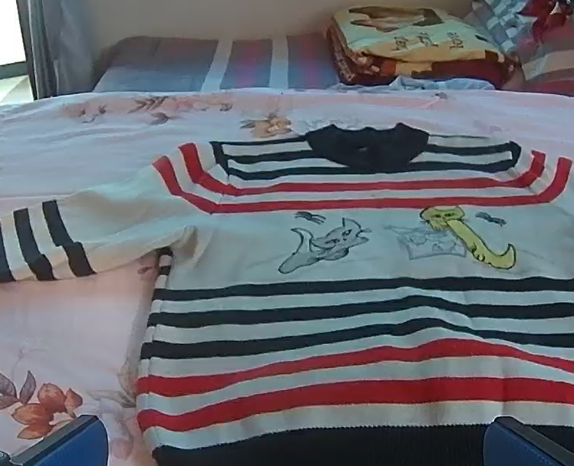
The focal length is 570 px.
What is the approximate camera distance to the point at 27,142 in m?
0.780

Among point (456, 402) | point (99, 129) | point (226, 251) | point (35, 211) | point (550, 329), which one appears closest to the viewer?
point (456, 402)

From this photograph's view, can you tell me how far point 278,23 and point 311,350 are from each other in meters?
1.963

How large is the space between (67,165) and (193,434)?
1.540 ft

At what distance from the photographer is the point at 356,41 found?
172.0cm

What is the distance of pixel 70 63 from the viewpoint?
2.103 metres

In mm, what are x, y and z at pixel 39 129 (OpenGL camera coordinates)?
(-375, 162, -809)

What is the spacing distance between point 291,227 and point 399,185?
5.87 inches

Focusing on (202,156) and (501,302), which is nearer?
(501,302)

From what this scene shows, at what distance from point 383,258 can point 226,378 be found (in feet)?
0.641

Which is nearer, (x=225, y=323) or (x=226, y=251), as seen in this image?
(x=225, y=323)

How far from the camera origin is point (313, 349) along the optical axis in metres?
0.431

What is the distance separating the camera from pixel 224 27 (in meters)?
2.170

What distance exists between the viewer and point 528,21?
160.4cm

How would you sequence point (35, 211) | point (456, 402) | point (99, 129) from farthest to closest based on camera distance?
1. point (99, 129)
2. point (35, 211)
3. point (456, 402)

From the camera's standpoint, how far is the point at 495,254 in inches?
20.88

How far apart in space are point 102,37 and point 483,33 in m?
1.465

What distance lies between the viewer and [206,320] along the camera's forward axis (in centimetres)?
46.5

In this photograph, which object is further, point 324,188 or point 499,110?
point 499,110

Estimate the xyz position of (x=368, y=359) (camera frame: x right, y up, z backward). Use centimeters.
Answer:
(6.0, -9.2, -40.9)

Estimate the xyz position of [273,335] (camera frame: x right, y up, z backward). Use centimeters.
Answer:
(-1.1, -8.1, -45.1)

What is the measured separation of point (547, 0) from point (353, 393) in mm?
1685

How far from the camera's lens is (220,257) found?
53.4 centimetres
